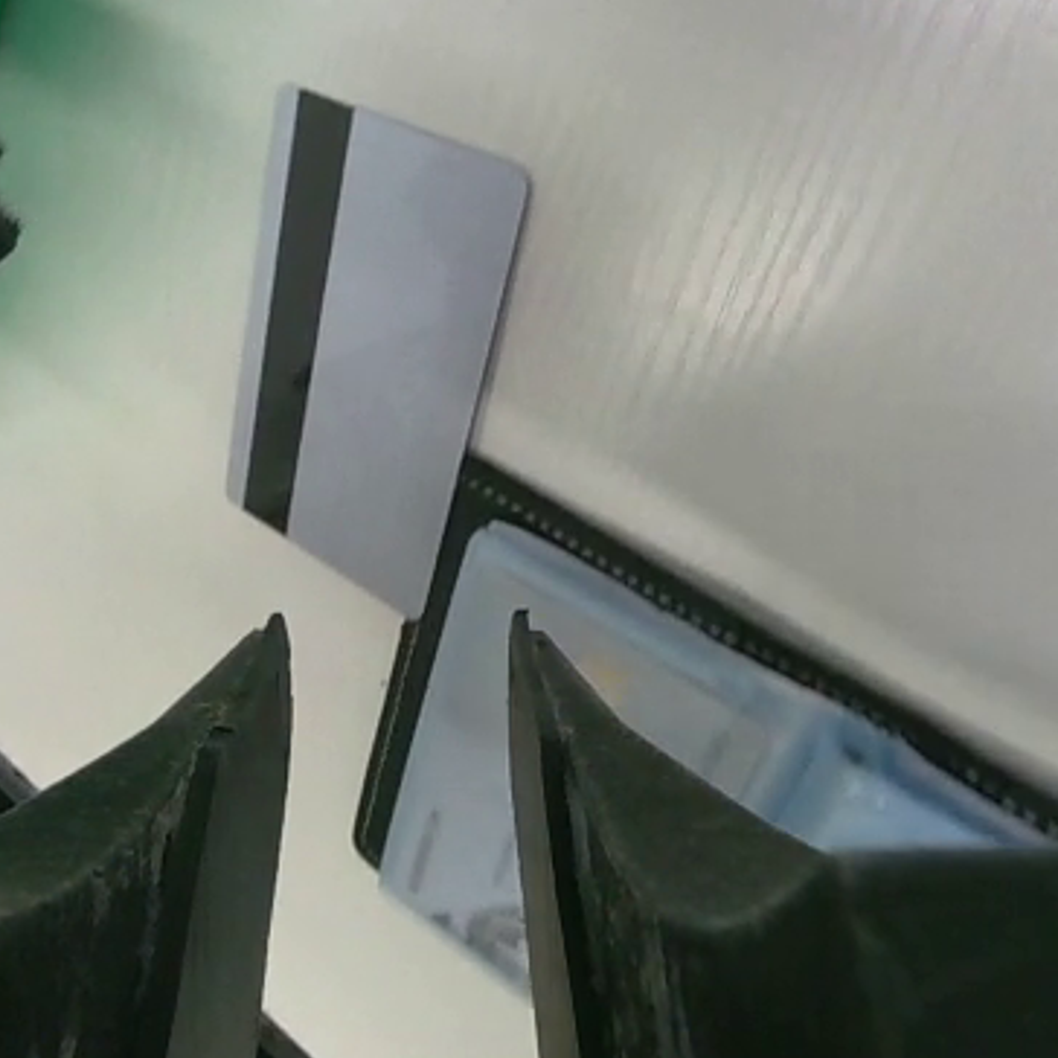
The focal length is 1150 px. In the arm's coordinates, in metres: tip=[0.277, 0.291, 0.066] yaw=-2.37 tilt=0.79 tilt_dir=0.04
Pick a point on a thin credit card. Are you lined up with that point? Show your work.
Thin credit card: at (388, 219)
Spot straight below the gripper: (586, 534)
Error right in the picture: about -0.041 m
Error up in the picture: about 0.047 m
Picture right, in the arm's axes = (cos(yaw), sin(yaw)) = (cos(-2.37), sin(-2.37)) = (-0.717, -0.697)
Picture up, in the arm's axes = (-sin(yaw), cos(yaw)) = (0.697, -0.717)
Move = error right * picture right + error up * picture up = -0.041 * (-0.717, -0.697) + 0.047 * (0.697, -0.717) = (0.062, -0.005) m
New position = tip + move = (0.277, 0.291) + (0.062, -0.005) = (0.339, 0.286) m
Distance to move = sqrt(0.062^2 + (-0.005)^2) = 0.062 m
Lined up (within 0.02 m)? 0.062 >= 0.02, so no
